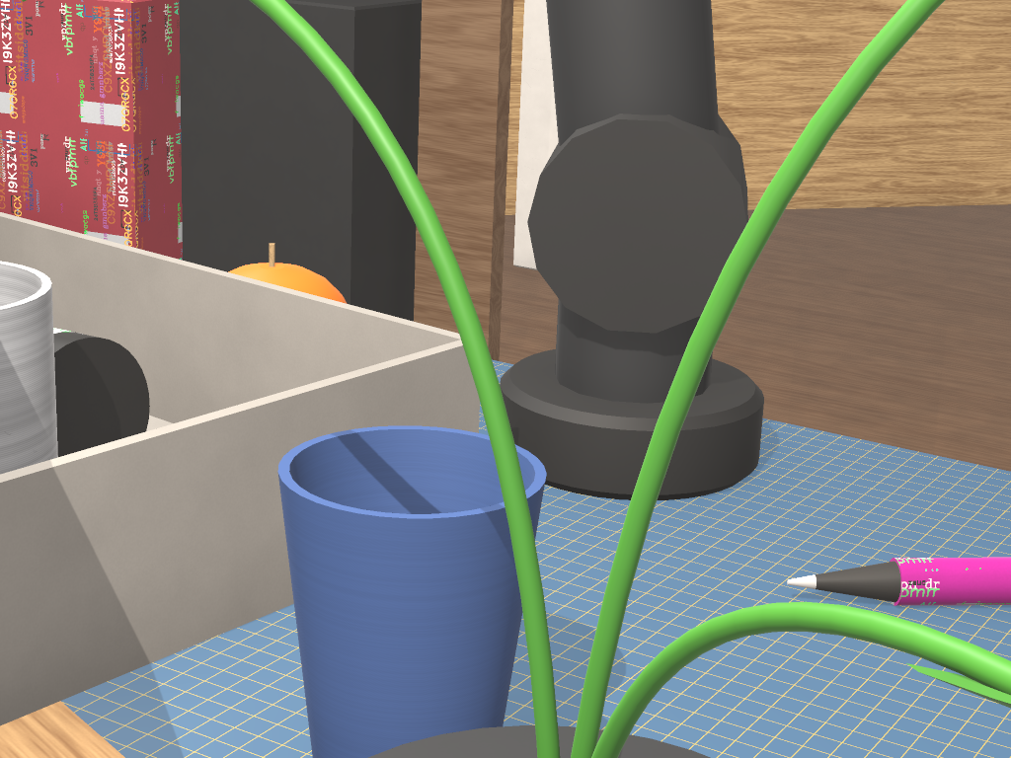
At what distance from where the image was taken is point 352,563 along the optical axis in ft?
1.509

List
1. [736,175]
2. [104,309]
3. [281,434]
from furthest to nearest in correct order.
[104,309] > [736,175] > [281,434]

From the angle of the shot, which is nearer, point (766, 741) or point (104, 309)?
point (766, 741)

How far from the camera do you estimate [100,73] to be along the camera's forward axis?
31.85 inches

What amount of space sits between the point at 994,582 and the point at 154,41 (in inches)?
17.16

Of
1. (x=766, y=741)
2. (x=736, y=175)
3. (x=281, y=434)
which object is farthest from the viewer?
(x=736, y=175)

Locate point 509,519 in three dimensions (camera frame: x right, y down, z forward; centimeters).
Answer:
(0.1, 2.3, 30.3)

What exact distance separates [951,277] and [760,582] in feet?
10.964

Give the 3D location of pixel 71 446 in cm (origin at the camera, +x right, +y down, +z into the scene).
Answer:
(-15.5, 2.4, 65.1)

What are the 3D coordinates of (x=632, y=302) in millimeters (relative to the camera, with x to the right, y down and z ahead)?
(50, -30, 712)

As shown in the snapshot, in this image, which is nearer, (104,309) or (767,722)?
(767,722)

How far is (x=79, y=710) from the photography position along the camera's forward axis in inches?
21.42

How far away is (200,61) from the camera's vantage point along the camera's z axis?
8.664 ft

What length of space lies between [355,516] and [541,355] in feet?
1.150

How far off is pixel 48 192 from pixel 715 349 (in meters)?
2.504

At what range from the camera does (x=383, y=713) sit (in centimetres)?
47.5

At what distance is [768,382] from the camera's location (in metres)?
3.091

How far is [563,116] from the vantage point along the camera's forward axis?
2.378ft

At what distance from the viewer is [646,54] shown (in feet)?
2.291

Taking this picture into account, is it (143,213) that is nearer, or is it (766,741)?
(766,741)

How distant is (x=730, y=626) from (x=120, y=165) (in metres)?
0.610

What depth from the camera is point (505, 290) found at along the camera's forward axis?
11.867 ft

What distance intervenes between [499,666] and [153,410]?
0.351 m
